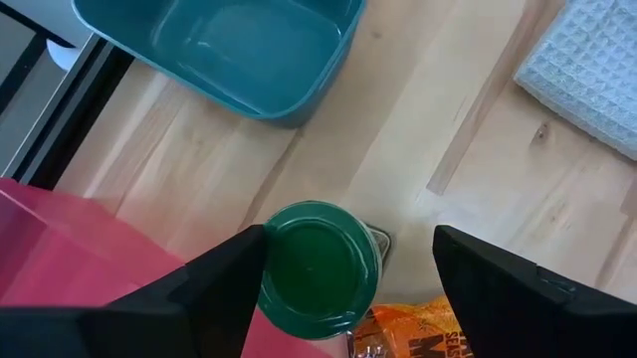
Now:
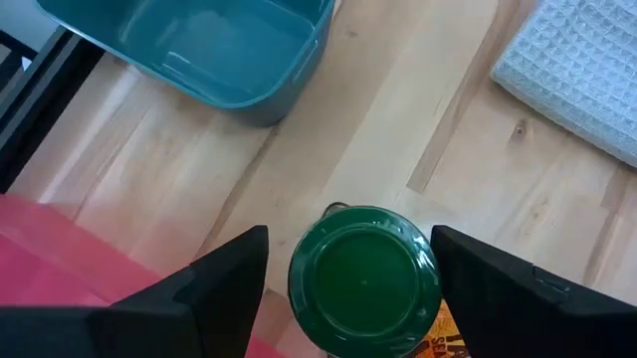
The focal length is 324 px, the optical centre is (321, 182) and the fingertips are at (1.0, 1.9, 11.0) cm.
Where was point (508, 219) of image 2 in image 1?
[525, 221]
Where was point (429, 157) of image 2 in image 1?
[449, 160]
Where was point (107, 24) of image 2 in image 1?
[139, 28]
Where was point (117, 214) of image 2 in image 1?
[154, 208]
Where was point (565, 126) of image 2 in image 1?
[589, 132]
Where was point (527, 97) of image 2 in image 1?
[550, 103]
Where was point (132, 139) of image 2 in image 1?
[166, 138]
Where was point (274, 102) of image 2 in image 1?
[300, 111]
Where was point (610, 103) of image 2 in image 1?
[636, 111]
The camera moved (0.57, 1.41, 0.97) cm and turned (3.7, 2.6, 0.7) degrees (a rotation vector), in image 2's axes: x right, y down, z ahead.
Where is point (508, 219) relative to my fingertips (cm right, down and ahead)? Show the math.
Same point in image 1: (525, 221)
Lens distortion: small
Corrected for the turn = (525, 221) rotated by (-3.7, -2.6, -0.7) degrees = (507, 239)
Disparity in y = 239 - 219 = 20 px
Pixels from centre = 239 - 182 = 57 px
Depth = (focal length * move down - pixels from centre * move ahead) / disparity = (324 * 1.41 - 57 * 0.97) / 20 = (456.84 - 55.29) / 20 = 401.55 / 20 = 20.1 cm
Right of the camera = (x - centre x) * depth / focal length = (508 - 321) * 20.1 / 324 = 11.6 cm
Down from the camera = (y - centre y) * depth / focal length = (219 - 182) * 20.1 / 324 = 2.3 cm
Offset = (right, down, depth) - fingertips = (11.6, 2.3, 20.1) - (1.0, 1.9, 11.0) = (10.6, 0.4, 9.1) cm
If I closed now, would that point be between the fingertips? no
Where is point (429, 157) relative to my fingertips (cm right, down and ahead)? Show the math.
Same point in image 1: (449, 160)
Lens distortion: small
Corrected for the turn = (449, 160) rotated by (-3.7, -2.6, -0.7) degrees = (432, 180)
Disparity in y = 180 - 157 = 23 px
Pixels from centre = 180 - 182 = -2 px
Depth = (focal length * move down - pixels from centre * move ahead) / disparity = (324 * 1.41 - (-2) * 0.97) / 23 = (456.84 - (-1.94)) / 23 = 458.78 / 23 = 19.9 cm
Right of the camera = (x - centre x) * depth / focal length = (429 - 321) * 19.9 / 324 = 6.6 cm
Down from the camera = (y - centre y) * depth / focal length = (157 - 182) * 19.9 / 324 = -1.5 cm
Offset = (right, down, depth) - fingertips = (6.6, -1.5, 19.9) - (1.0, 1.9, 11.0) = (5.6, -3.4, 8.9) cm
If I closed now, would that point be between the fingertips? no
